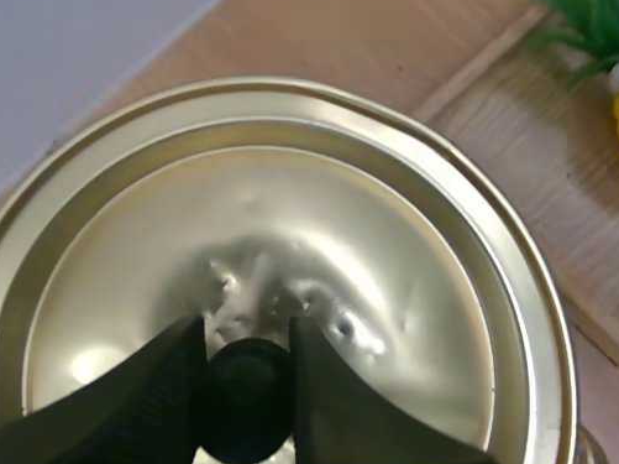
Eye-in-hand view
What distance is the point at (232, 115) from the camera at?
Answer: 13.6 centimetres
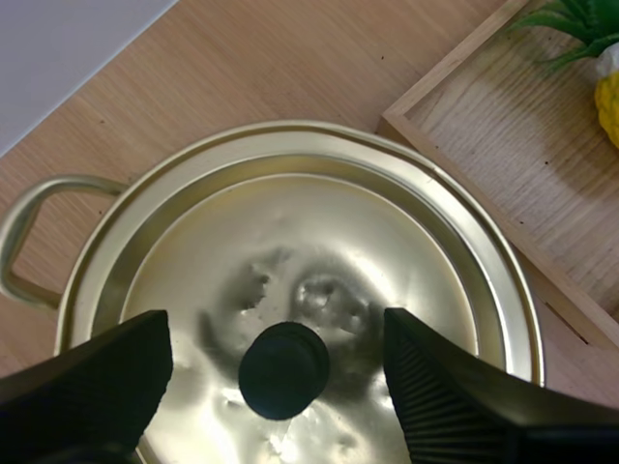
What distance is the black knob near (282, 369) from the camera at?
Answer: 10.6 centimetres
